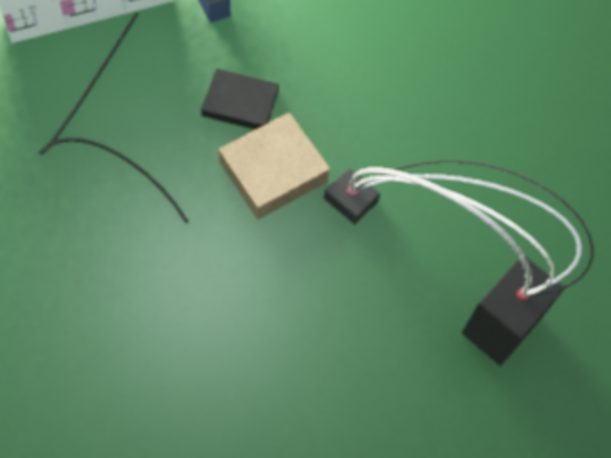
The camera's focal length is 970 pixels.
- The box seen at (240, 100) — depth (feet)? Return JSON.
- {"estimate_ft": 4.9}
- Along the viewing direction, how far away is the spot at pixel (154, 181) (feet)? Return JSON.
- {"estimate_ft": 4.7}
- How far away does the spot at pixel (483, 330) sit from the point where this was shot (feet)? Return JSON.
- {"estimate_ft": 4.3}
- Is it more than 2 feet from the camera to the spot at pixel (285, 107)? Return JSON.
- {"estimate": true}
- Report the depth value at the spot at pixel (237, 123). Answer in feet. Return JSON.
- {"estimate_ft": 4.9}
- Say the depth of the spot at pixel (319, 175). Answer in feet. Return JSON.
- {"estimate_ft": 4.7}
- Is the spot at pixel (498, 311) less than 3 feet out from the lens? Return JSON.
- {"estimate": false}
